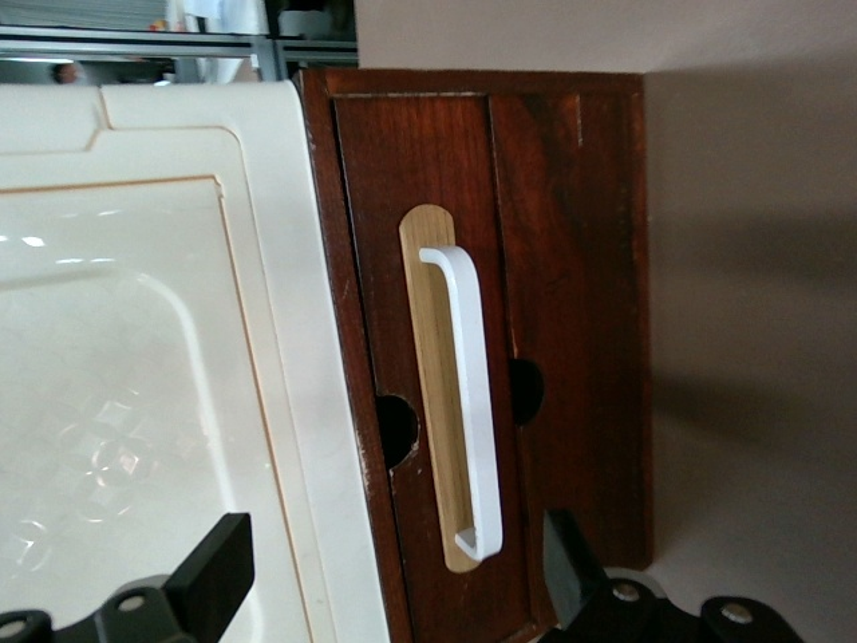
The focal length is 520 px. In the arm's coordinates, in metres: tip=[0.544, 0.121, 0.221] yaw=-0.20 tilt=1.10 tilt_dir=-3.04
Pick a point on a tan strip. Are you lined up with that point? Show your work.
Tan strip: at (430, 335)
Going straight down, the gripper lands at: (797, 340)
Offset right in the image ≈ -0.092 m
Offset up in the image ≈ 0.003 m
Image right, in the arm's axes = (cos(yaw), sin(yaw)) = (cos(-0.20), sin(-0.20)) = (0.980, -0.199)
Image up, in the arm's axes = (-sin(yaw), cos(yaw)) = (0.199, 0.980)
Move = offset right × image right + offset up × image up = -0.092 × (0.980, -0.199) + 0.003 × (0.199, 0.980) = (-0.090, 0.021) m
Goal = tip + move = (0.544, 0.121) + (-0.090, 0.021) = (0.454, 0.142) m
Distance to move = √((-0.090)² + 0.021²) = 0.092 m
Lined up (within 0.02 m)? 0.092 ≥ 0.02, so no
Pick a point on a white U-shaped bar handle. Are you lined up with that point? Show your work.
White U-shaped bar handle: at (470, 403)
Going straight down, the gripper lands at: (797, 340)
Offset right in the image ≈ -0.060 m
Offset up in the image ≈ -0.021 m
Image right, in the arm's axes = (cos(yaw), sin(yaw)) = (cos(-0.20), sin(-0.20)) = (0.980, -0.199)
Image up, in the arm's axes = (-sin(yaw), cos(yaw)) = (0.199, 0.980)
Move = offset right × image right + offset up × image up = -0.060 × (0.980, -0.199) + (-0.021) × (0.199, 0.980) = (-0.063, -0.009) m
Goal = tip + move = (0.544, 0.121) + (-0.063, -0.009) = (0.481, 0.112) m
Distance to move = √((-0.063)² + (-0.009)²) = 0.064 m
Lined up (within 0.02 m)? 0.064 ≥ 0.02, so no
